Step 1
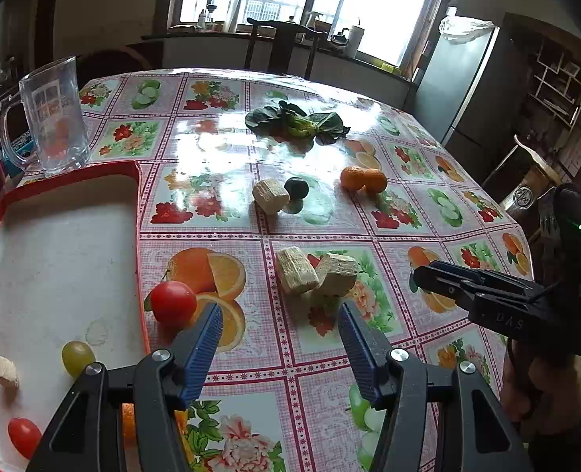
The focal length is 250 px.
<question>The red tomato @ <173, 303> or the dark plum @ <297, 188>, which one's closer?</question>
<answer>red tomato</answer>
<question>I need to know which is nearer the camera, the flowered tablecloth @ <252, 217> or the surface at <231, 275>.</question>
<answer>surface at <231, 275></answer>
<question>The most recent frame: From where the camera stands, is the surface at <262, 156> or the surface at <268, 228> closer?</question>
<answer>surface at <268, 228></answer>
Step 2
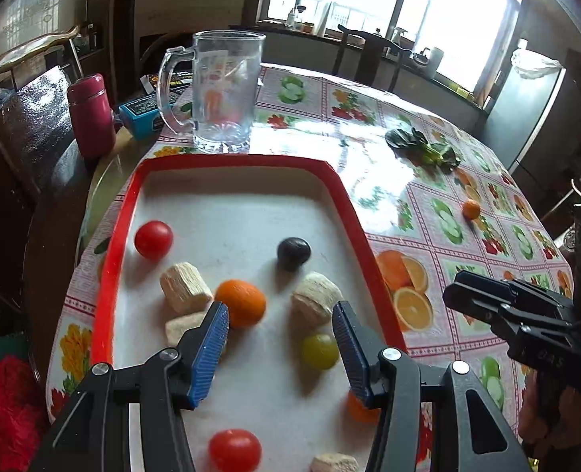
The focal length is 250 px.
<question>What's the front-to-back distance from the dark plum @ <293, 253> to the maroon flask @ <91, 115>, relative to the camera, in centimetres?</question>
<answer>5.0</answer>
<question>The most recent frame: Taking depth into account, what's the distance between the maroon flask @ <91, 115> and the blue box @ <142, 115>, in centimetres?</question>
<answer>9.3</answer>
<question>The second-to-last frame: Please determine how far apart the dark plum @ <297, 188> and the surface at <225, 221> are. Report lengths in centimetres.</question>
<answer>8.8</answer>
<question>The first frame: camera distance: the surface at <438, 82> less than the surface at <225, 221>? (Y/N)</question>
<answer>N</answer>
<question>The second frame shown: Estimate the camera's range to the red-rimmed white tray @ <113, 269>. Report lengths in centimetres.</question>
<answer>14.7</answer>
